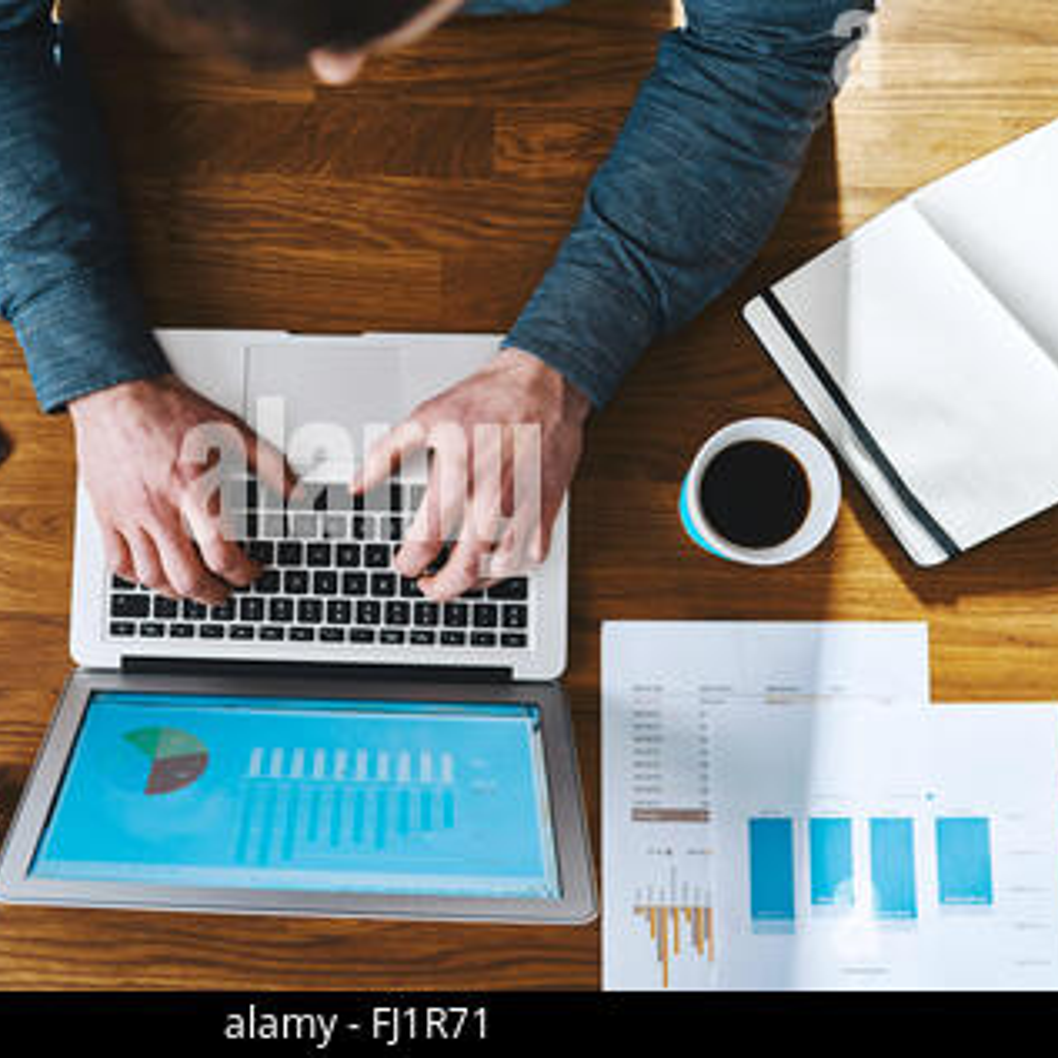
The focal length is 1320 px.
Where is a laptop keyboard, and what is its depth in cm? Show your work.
Location: (325, 582)
Edge pixels: (111, 579), (525, 589)
Span in the image = √((525 - 111)² + (589 - 579)²) = 414 px
True span ≈ 26.4 cm
Depth = focal length · true span / span in the image = 1320 · 26.4 / 414 = 84.2 cm
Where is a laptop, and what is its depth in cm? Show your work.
Location: (312, 685)
Edge pixels: (265, 912), (385, 338)
Span in the image = √((385 - 265)² + (912 - 338)²) = 586 px
True span ≈ 35.1 cm
Depth = focal length · true span / span in the image = 1320 · 35.1 / 586 = 79.1 cm
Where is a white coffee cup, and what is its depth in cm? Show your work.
Location: (816, 492)
Edge pixels: (679, 512), (839, 472)
Span in the image = √((839 - 679)² + (512 - 472)²) = 165 px
True span ≈ 10.4 cm
Depth = focal length · true span / span in the image = 1320 · 10.4 / 165 = 83.2 cm
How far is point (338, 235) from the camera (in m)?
0.906
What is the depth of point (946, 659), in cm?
86.4
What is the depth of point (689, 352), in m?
0.884
